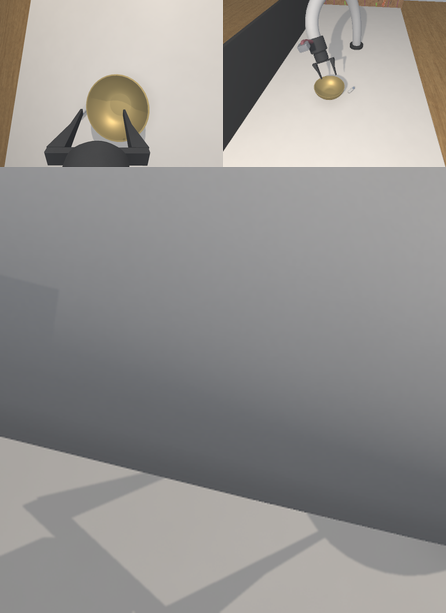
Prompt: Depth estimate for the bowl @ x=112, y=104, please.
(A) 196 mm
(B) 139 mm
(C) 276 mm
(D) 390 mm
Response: C

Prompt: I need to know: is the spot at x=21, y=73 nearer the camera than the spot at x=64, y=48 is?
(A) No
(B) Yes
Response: A

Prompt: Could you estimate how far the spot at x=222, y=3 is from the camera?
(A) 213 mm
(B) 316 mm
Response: A

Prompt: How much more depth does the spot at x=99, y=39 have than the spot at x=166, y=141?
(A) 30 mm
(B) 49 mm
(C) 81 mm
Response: C

